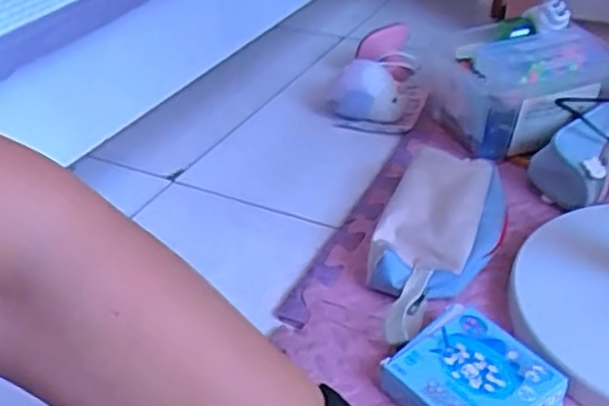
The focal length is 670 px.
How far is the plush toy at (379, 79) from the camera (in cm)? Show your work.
Opposite edges: (393, 23), (393, 135)
True size ≈ 16.4 cm
Size in the image = 135 - 23 = 112 px
Depth = focal length × true size / size in the image = 670 × 16.4 / 112 = 98.1 cm
